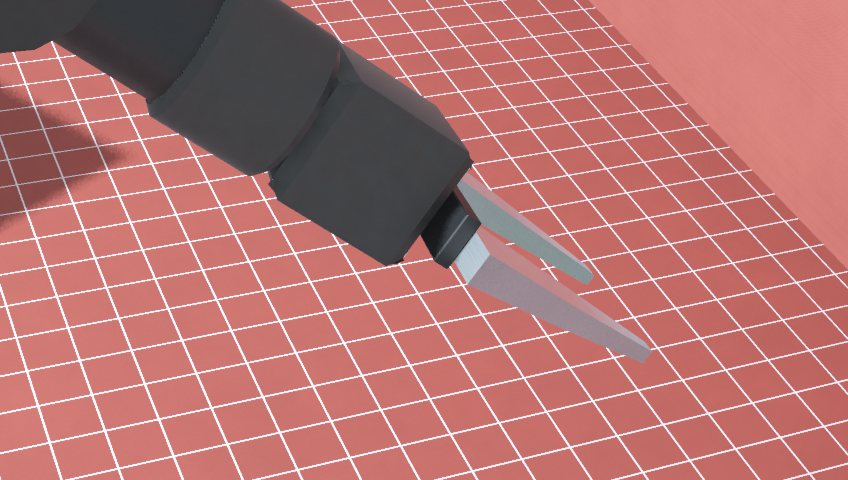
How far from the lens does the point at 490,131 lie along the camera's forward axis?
3.343ft

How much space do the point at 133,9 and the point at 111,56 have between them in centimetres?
1.8

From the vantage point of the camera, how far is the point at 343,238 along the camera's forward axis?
0.511m

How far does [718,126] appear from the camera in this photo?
1.037 m

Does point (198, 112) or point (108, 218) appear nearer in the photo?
point (198, 112)

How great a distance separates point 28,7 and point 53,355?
38.2 cm

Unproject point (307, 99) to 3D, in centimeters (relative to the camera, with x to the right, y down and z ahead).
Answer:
(-3.6, -4.4, 49.3)

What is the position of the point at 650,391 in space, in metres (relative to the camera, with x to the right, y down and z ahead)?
(0.119, 0.079, 0.833)

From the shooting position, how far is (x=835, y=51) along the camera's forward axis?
908mm

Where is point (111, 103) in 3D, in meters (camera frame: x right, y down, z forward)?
(-0.198, -0.087, 1.008)

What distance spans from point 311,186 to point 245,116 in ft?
0.103

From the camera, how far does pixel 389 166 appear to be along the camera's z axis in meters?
0.505

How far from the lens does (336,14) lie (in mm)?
1123

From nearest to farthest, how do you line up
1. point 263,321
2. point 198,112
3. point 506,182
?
point 198,112
point 263,321
point 506,182

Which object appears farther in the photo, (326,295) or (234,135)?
(326,295)

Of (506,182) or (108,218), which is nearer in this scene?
(108,218)

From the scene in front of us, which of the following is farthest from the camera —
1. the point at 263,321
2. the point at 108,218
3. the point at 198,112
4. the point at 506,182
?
the point at 506,182

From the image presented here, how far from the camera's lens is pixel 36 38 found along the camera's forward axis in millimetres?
471

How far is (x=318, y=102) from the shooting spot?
49.5 cm

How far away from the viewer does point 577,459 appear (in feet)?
2.586

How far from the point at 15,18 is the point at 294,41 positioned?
0.277 feet

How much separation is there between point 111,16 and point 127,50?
0.039 ft

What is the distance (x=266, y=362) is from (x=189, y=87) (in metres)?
0.360
